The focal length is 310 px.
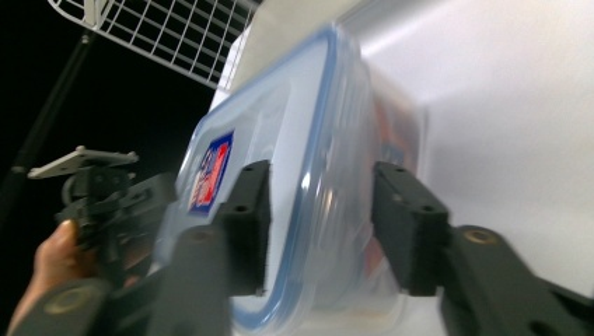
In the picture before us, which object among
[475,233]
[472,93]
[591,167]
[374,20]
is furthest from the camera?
[374,20]

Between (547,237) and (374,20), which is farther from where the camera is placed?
(374,20)

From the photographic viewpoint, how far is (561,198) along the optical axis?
9.7cm

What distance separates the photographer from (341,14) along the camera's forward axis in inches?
9.66

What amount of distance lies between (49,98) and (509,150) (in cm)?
142.1

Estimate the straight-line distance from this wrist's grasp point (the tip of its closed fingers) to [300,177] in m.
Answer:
0.01

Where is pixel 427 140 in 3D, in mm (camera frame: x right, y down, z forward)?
(63, -13, 147)

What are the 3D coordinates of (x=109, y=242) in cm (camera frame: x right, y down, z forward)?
(-15.8, 6.4, 25.6)

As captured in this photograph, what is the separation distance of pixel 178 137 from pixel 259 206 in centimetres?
132.6

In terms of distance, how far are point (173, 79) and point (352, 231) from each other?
141.0cm

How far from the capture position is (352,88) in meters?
0.11

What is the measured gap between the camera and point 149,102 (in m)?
1.27

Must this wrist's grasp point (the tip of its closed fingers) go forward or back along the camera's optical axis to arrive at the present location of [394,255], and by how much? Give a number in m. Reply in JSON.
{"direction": "back", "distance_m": 0.030}

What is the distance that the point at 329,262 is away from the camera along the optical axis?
4.06 inches

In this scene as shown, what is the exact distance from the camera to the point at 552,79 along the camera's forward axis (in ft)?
0.36

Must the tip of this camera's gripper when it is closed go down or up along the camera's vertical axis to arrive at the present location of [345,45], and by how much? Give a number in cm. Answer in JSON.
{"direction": "up", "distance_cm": 5.4}

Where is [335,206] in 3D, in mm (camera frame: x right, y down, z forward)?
(13, 13, 105)

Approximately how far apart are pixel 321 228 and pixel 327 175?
1.8cm

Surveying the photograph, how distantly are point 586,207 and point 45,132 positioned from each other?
55.16 inches

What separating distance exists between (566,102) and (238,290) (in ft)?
0.41

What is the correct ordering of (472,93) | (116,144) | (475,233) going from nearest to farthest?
(475,233), (472,93), (116,144)

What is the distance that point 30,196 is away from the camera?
3.351 feet

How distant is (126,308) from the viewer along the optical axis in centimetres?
6.1

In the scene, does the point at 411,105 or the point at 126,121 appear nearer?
the point at 411,105

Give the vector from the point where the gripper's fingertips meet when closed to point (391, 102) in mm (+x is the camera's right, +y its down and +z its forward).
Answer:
(36, -37, 32)

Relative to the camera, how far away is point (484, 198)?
0.12 m

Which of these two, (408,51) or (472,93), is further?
(408,51)
